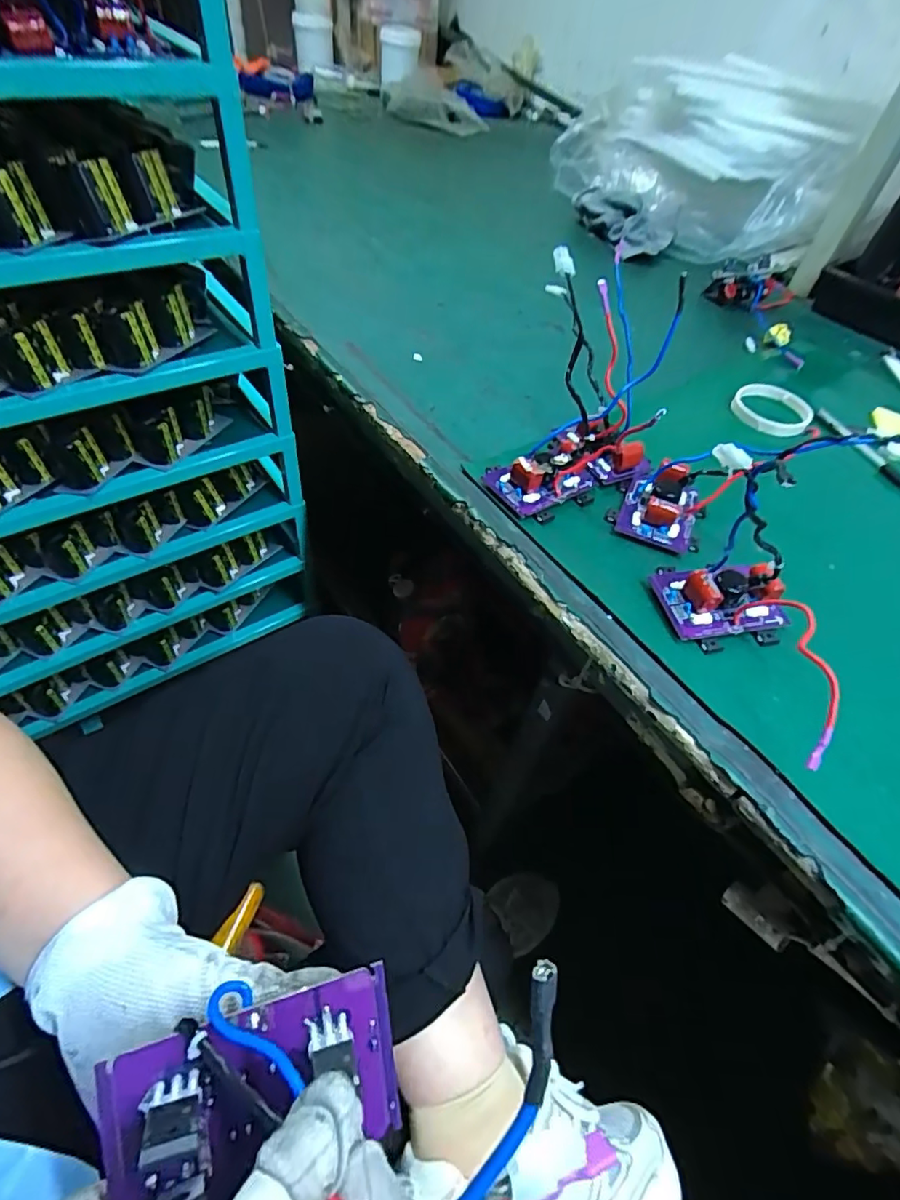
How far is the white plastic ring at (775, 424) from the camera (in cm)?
63.6
